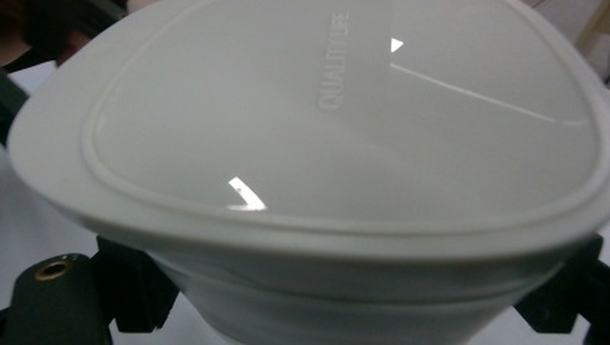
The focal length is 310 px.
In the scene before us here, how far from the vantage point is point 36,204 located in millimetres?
234

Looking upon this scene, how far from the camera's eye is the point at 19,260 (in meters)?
0.202
